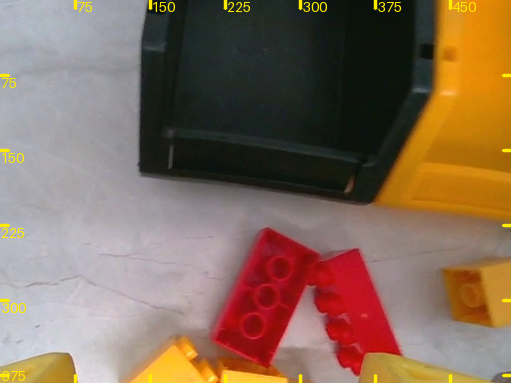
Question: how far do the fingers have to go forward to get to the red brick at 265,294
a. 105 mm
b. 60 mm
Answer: a

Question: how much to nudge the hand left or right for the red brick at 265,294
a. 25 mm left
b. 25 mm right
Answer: b

